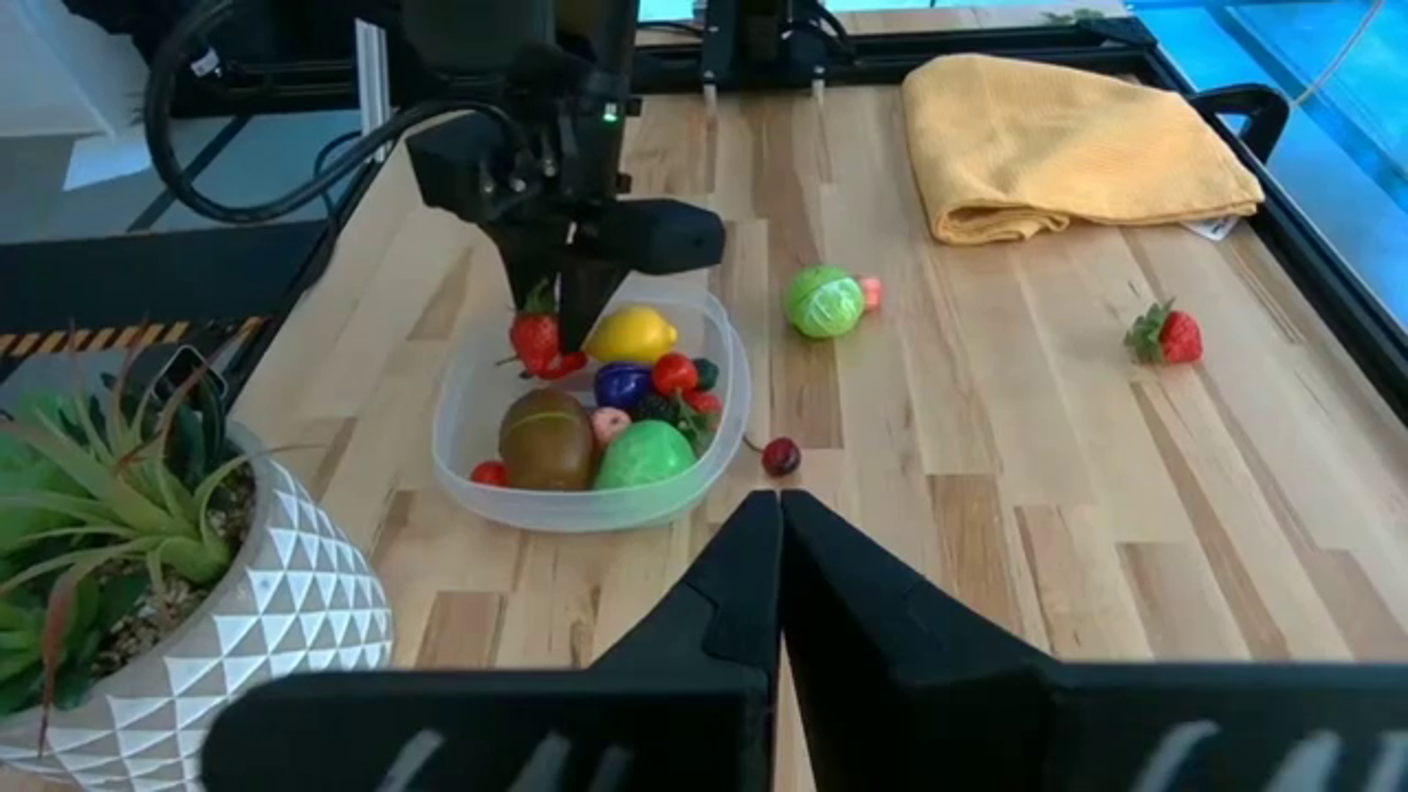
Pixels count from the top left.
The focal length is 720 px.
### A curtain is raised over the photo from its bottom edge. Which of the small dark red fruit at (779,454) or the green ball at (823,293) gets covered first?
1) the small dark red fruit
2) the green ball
1

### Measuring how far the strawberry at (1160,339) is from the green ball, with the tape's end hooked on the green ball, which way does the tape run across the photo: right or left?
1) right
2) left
1

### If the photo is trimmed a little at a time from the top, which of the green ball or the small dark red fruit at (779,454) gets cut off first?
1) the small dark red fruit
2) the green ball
2

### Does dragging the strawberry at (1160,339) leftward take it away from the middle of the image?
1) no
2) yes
1

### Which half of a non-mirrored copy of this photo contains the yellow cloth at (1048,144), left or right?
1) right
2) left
1

